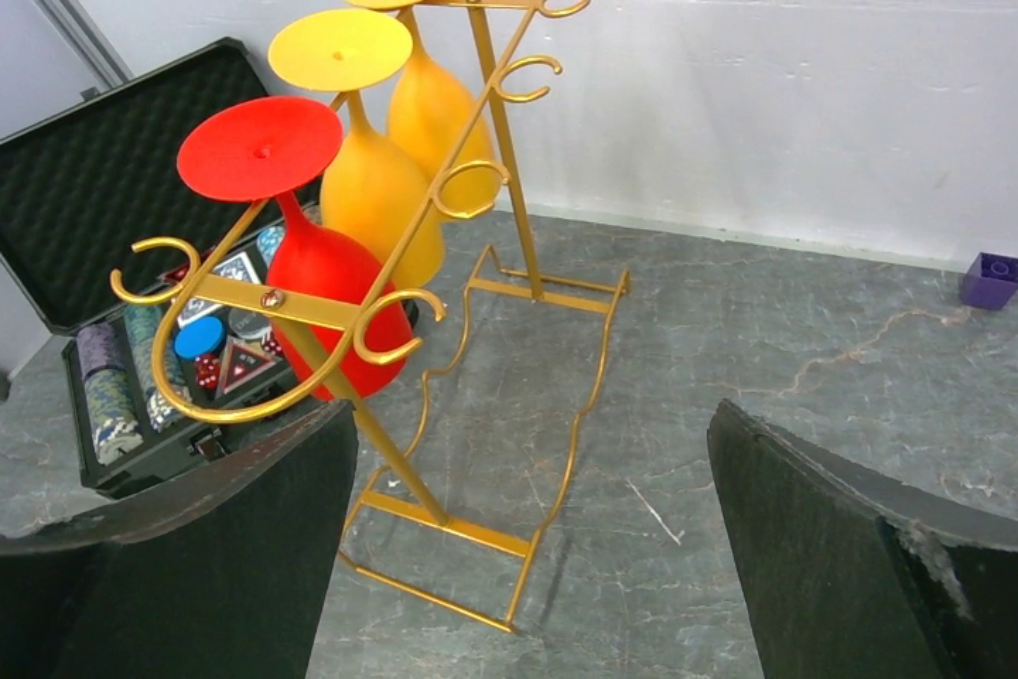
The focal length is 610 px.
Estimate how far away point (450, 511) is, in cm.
53.0
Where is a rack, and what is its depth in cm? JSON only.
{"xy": [293, 310], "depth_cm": 23.5}
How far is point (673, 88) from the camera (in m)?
0.575
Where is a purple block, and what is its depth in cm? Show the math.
Pixel: (993, 276)
Edges: (986, 309), (996, 254)
Size in pixels = √((996 - 986)² + (309 - 254)²) = 56 px
Real size ≈ 5.0 cm
Distance from the camera = focal length × real size / size in pixels = 610 × 5.0 / 56 = 54.5 cm
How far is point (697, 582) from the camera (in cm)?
46.9
